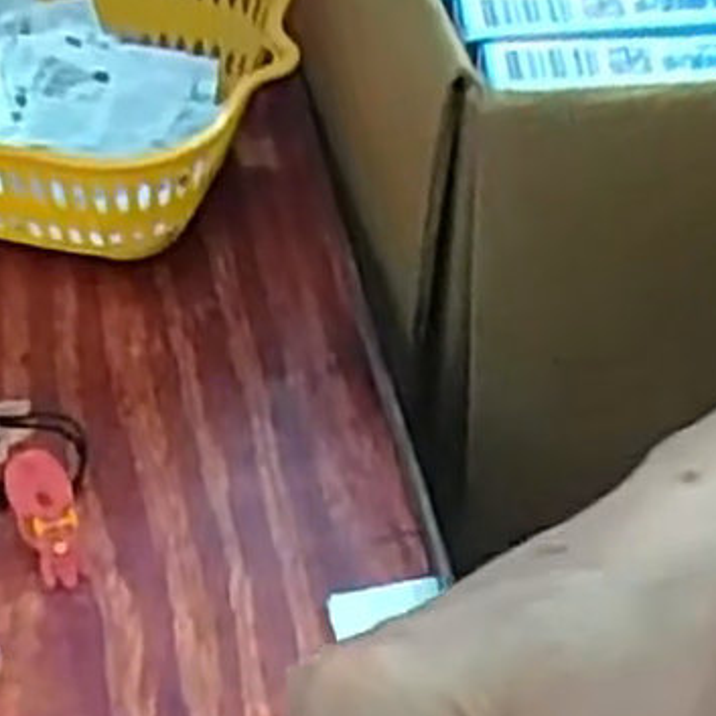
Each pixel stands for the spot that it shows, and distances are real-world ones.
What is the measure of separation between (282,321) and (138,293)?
0.159ft

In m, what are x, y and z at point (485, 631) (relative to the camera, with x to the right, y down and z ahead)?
(0.021, 0.044, 0.236)

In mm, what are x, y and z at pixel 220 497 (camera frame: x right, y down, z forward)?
(-40, 40, 422)

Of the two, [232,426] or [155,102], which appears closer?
[232,426]

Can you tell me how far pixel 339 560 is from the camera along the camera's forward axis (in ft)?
1.348

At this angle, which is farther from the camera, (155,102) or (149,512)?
(155,102)

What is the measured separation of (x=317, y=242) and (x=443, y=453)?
8.8cm

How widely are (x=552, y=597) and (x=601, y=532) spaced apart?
0.024 metres

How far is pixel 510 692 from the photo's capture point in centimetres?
22.9

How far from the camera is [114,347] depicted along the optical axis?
46.8cm

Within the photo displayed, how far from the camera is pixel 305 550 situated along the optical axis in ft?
1.354

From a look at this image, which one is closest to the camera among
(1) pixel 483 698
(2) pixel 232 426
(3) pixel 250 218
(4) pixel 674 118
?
(1) pixel 483 698

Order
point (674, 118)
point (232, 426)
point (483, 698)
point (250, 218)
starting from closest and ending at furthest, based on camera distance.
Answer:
point (483, 698) → point (674, 118) → point (232, 426) → point (250, 218)

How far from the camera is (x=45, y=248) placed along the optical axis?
19.06 inches

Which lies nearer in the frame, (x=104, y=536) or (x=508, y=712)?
(x=508, y=712)

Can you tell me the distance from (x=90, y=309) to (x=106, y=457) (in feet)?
0.216

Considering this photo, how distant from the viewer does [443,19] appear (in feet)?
1.347

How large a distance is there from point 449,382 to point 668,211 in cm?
8.8

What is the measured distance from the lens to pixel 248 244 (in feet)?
1.669

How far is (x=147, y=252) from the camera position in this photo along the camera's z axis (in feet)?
1.566

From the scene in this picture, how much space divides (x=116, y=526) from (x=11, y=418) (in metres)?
0.049

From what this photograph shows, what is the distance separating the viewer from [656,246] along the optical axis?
424 millimetres

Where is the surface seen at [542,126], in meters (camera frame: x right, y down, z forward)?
(0.048, -0.060, 0.391)
